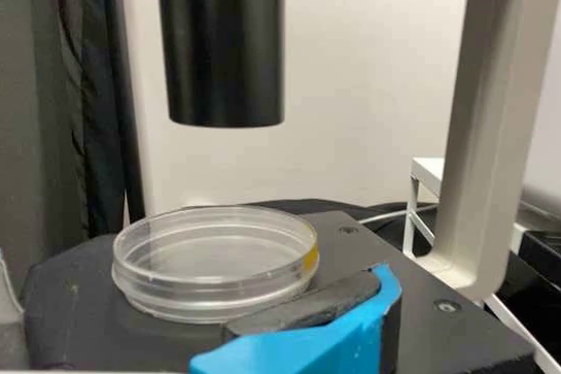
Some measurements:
What depth does the camera see the stage at?
[1] 9.1 cm
[2] 2.3 cm
[3] 4.5 cm
[4] 18.3 cm
4
gripper aperture needed for the petri dish?
[1] 5.9 cm
[2] 2.5 cm
[3] 9.0 cm
[4] 3.9 cm
3
Which object, the black tube or the petri dish, has more distance to the camera?
[1] the petri dish
[2] the black tube
1
Could you tell me how far apart the stage seen at (440, 342) and the black tube seen at (224, 59) really are?
[1] 13.2 cm
[2] 7.4 cm
1
